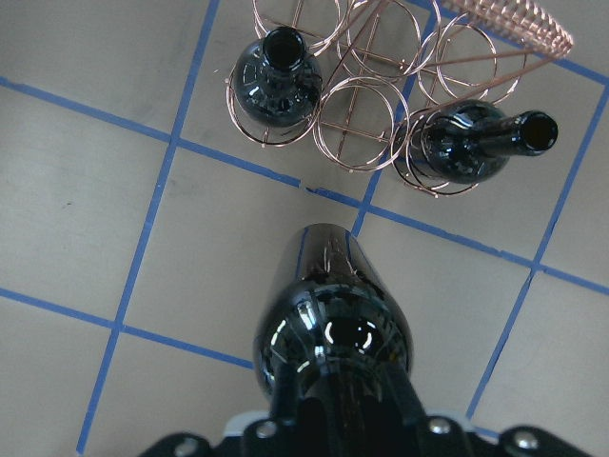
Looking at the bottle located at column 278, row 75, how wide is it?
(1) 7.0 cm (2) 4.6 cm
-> 1
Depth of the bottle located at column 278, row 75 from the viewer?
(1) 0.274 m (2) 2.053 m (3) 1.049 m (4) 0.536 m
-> 1
